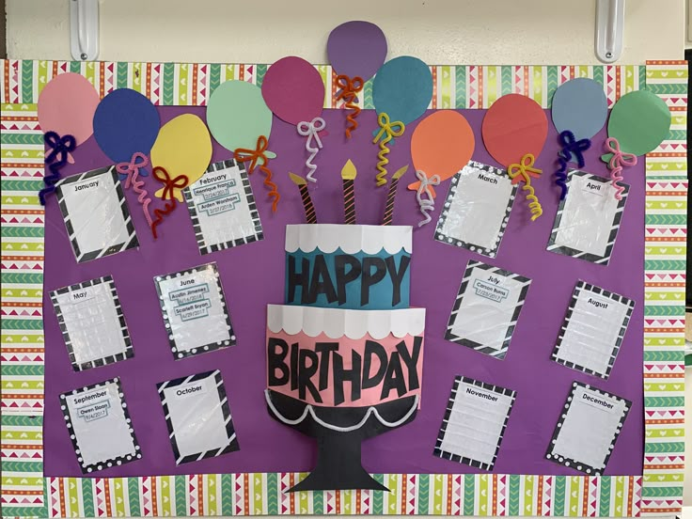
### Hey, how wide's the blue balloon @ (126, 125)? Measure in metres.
0.12

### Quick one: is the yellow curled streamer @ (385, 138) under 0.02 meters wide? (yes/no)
no

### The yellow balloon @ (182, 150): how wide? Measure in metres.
0.10

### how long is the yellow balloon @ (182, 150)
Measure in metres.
0.15

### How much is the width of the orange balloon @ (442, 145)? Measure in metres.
0.11

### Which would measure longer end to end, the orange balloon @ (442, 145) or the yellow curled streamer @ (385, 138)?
orange balloon

